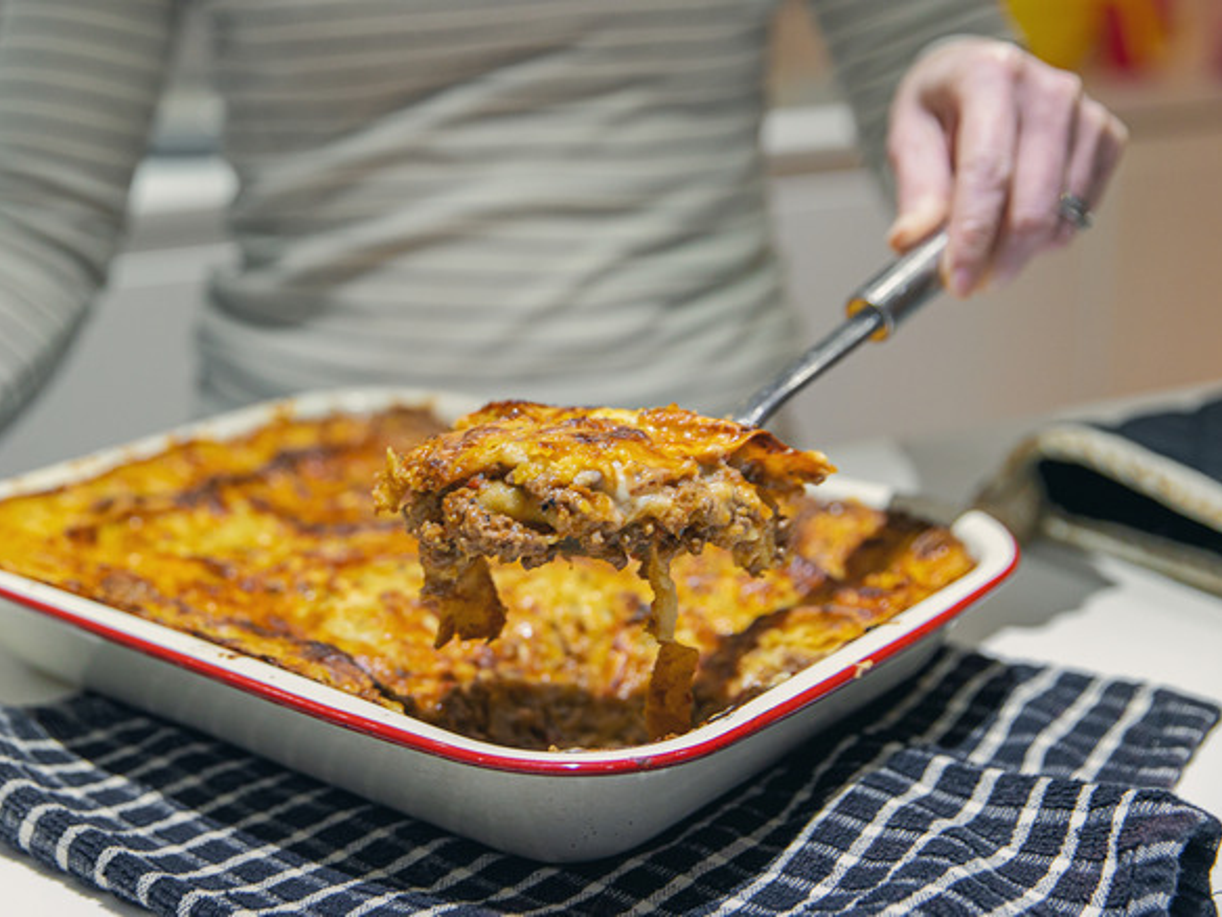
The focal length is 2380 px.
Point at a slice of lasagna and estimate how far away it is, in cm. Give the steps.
Pixel: (589, 507)
Endpoints: (379, 507), (831, 470)
Size in the image = √((831 − 379)² + (507 − 470)²) = 454 px
Real size ≈ 13.5 cm
Distance from the camera = focal length × real size / size in the image = 2380 × 13.5 / 454 = 70.8 cm
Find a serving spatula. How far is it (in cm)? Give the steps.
Pixel: (856, 325)
Endpoints: (737, 421), (946, 245)
Size in the image = √((946 − 737)² + (421 − 245)²) = 273 px
Real size ≈ 9.4 cm
Distance from the camera = focal length × real size / size in the image = 2380 × 9.4 / 273 = 81.9 cm
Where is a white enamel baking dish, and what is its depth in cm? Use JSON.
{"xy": [417, 750], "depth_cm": 68.3}
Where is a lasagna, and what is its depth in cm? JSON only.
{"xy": [369, 616], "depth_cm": 79.8}
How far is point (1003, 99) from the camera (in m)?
0.848
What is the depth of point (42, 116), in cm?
103.1
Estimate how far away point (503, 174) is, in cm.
104.0
